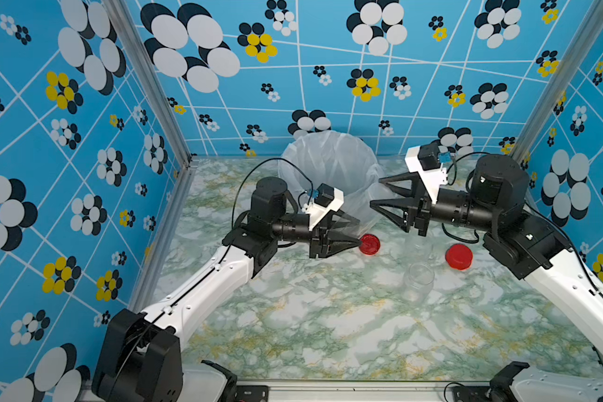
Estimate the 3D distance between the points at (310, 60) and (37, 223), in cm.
74.1
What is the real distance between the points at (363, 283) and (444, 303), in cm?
21.6
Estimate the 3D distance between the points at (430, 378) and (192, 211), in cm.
81.6
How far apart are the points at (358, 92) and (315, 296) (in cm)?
61.8
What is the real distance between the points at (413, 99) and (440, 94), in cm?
8.4
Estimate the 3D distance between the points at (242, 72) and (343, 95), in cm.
31.1
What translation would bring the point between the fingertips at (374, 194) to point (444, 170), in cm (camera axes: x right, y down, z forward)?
9.7, -3.9, -8.2
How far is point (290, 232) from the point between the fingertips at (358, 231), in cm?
14.2
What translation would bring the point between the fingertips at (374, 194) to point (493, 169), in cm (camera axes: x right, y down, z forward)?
15.2, -3.8, -12.6
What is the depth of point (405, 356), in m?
0.816
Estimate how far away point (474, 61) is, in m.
0.981
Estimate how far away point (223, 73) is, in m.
1.014
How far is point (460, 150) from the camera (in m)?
1.249
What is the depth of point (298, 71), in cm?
101.4
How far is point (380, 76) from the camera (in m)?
1.029
